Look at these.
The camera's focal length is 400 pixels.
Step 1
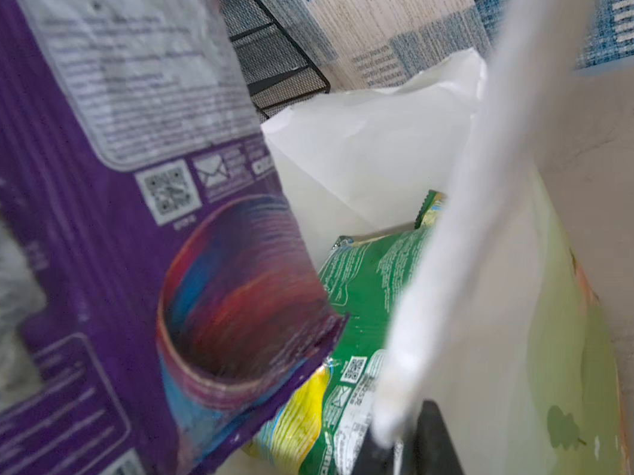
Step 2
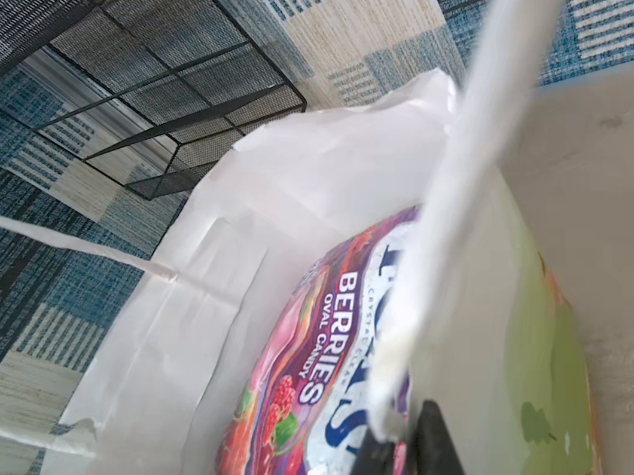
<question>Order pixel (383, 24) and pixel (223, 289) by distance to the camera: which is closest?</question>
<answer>Pixel (223, 289)</answer>
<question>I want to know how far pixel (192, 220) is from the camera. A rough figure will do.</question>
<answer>24 cm</answer>
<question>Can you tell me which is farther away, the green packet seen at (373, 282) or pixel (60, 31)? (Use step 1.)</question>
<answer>The green packet seen at (373, 282)</answer>
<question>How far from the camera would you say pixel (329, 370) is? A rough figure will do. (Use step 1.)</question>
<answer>20 cm</answer>
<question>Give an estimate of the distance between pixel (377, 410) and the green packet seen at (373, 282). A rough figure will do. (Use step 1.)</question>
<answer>12 cm</answer>
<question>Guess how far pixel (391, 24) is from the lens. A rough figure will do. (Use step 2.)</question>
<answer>49 cm</answer>
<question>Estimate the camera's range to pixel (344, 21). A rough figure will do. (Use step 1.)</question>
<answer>53 cm</answer>
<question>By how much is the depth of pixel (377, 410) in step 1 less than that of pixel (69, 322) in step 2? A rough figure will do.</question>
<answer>69 cm</answer>
